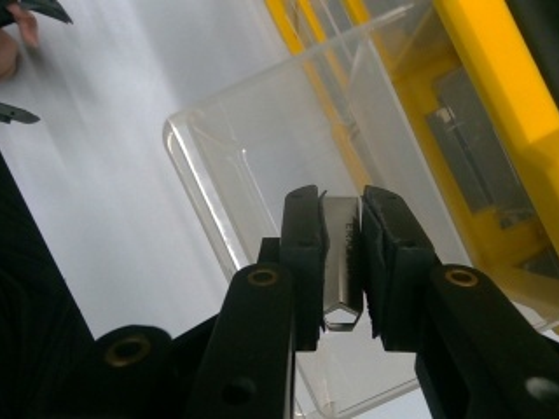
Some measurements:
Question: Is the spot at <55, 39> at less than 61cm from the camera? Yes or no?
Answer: Yes

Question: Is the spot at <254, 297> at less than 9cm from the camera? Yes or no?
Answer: Yes

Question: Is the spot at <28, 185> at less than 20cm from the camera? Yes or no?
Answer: No

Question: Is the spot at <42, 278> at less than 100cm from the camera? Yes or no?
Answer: Yes

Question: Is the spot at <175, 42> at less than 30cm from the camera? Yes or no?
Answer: No

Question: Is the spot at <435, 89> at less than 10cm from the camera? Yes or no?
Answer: No

